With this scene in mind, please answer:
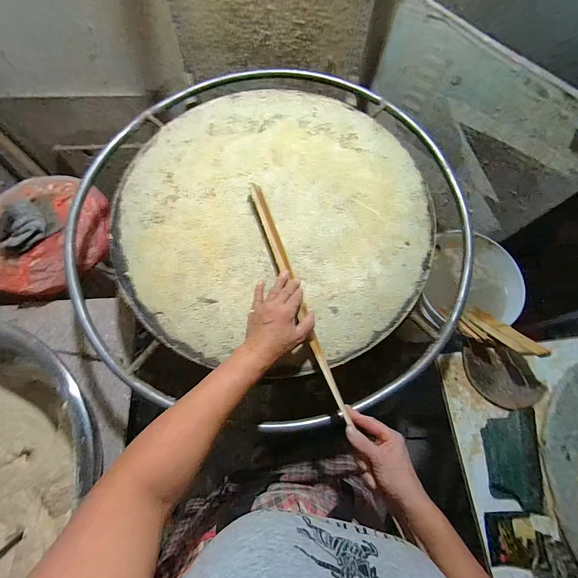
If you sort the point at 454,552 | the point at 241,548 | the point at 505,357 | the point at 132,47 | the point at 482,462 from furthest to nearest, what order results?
the point at 132,47
the point at 505,357
the point at 482,462
the point at 454,552
the point at 241,548

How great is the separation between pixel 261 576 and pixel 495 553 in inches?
24.81

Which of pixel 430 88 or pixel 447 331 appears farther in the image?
pixel 430 88

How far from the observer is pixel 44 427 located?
0.61m

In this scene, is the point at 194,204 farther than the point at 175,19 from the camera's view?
No

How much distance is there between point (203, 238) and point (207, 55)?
58.2 cm

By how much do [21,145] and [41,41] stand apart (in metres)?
0.36

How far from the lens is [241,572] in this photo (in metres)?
0.20

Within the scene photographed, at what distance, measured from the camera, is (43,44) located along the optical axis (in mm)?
731

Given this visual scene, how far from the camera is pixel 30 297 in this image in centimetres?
68.1

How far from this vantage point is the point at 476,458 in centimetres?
60.4

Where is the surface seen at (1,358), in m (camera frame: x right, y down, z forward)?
(-0.645, 0.156, 0.634)

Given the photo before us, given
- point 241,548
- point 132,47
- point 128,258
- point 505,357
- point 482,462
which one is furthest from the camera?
point 132,47

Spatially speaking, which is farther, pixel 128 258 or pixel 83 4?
pixel 83 4

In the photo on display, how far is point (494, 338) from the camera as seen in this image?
2.168ft

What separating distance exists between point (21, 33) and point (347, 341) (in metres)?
1.09

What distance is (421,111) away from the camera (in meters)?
0.80

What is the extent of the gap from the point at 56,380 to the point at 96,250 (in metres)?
0.35

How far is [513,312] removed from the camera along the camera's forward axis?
74.5 centimetres

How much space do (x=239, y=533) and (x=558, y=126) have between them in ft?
3.08

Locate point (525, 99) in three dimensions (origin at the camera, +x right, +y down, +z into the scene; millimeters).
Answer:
(536, -431, 642)

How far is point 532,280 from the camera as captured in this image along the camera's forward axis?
135.2 cm

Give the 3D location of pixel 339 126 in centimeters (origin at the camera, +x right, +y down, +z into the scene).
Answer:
(11.3, -36.7, 63.8)
